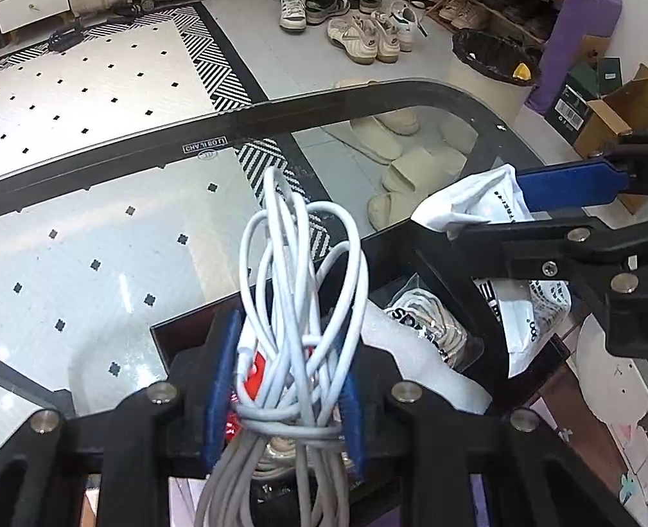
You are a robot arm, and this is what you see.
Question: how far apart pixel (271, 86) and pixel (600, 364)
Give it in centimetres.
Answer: 110.1 centimetres

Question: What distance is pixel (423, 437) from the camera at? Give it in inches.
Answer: 2.8 inches

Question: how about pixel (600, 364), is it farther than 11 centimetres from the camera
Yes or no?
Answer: yes

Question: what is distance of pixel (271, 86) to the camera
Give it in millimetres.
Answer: 1089 millimetres

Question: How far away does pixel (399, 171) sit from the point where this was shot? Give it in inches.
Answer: 35.8 inches

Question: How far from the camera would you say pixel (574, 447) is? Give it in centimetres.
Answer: 22.1 centimetres

